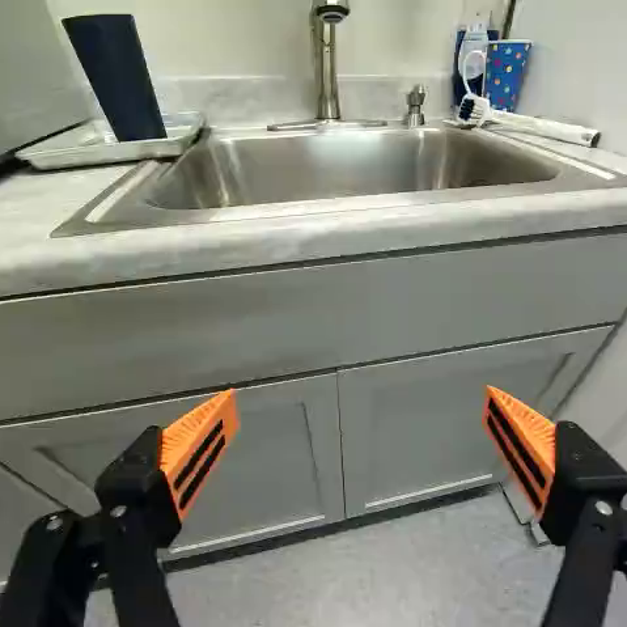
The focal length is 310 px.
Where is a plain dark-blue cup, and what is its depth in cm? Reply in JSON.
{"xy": [117, 77], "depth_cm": 42.2}
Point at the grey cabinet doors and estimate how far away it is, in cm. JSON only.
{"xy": [416, 424], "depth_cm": 61.4}
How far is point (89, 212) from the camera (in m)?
0.314
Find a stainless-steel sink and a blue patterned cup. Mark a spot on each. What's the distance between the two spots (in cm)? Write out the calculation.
Stainless-steel sink: at (318, 165), depth ≈ 68.0 cm
Blue patterned cup: at (507, 72), depth ≈ 62.2 cm
Difference across the image ≈ 41.9 cm
Depth difference = 68.0 − 62.2 = 5.8 cm
Distance = √(difference across the image² + depth difference²) = √(41.9² + 5.8²) = 42.3 cm
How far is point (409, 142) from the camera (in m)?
0.685
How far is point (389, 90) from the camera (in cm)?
73.3
